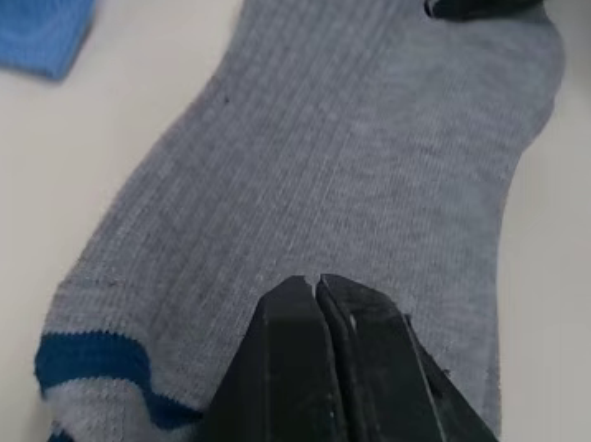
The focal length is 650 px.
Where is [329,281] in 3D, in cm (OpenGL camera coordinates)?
(0.4, -0.8, -8.4)

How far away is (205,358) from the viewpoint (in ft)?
0.31

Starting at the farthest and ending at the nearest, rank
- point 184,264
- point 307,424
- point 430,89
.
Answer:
point 430,89
point 184,264
point 307,424

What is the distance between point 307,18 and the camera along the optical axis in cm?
15.0

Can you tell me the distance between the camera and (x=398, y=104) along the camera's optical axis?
5.55 inches

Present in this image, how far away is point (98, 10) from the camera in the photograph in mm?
215

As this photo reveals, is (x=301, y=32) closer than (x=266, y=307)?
No

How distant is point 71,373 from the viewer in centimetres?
8.1

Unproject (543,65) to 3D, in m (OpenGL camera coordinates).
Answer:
(0.070, 0.044, -0.187)

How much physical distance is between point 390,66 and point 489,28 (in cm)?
5.5

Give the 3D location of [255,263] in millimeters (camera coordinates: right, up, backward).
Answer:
(-7, -7, -110)

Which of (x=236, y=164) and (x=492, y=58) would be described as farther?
(x=492, y=58)

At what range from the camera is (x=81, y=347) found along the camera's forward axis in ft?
0.27

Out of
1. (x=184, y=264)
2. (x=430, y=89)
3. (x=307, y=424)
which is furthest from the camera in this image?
(x=430, y=89)

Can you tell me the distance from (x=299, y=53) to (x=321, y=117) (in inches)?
0.75

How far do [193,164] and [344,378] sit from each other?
6.0 cm

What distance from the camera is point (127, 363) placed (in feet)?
0.28

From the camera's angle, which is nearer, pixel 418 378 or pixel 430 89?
pixel 418 378

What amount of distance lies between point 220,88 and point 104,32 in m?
0.09

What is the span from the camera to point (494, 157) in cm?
14.2

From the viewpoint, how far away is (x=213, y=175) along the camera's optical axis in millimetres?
117

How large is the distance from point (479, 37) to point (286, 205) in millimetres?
97

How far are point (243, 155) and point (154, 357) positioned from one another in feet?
0.15
